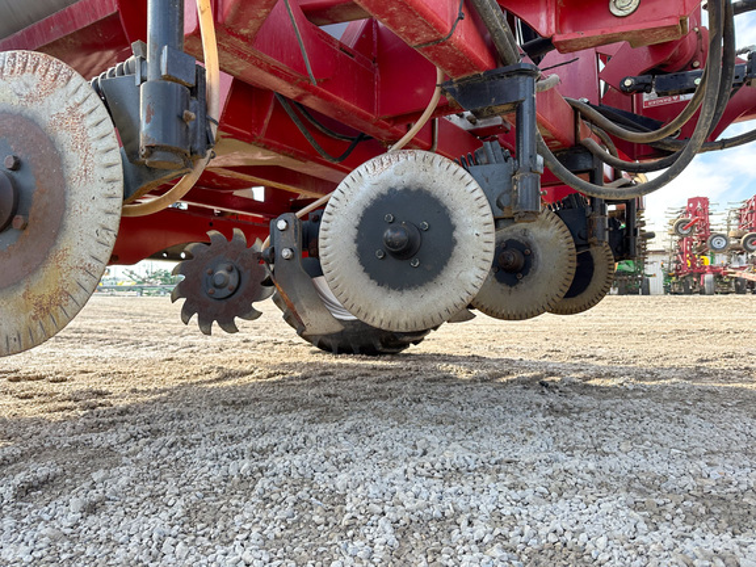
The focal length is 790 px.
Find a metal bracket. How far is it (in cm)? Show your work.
Pixel: (524, 108)
Endpoints: (491, 71), (538, 214)
Size in the image = sqrt((538 - 491)^2 + (214 - 71)^2) = 151 px
True size: about 50.6 cm
Depth = focal length * true size / size in the image = 790 * 50.6 / 151 = 264.7 cm
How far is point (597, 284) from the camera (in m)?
3.859
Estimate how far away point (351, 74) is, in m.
3.005
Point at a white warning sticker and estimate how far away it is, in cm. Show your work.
Pixel: (663, 100)
Endpoints: (643, 101), (692, 97)
Size in the image = sqrt((692 - 643)^2 + (101 - 97)^2) = 49 px
True size: about 23.7 cm
Depth = focal length * true size / size in the image = 790 * 23.7 / 49 = 382.1 cm
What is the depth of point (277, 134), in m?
3.265
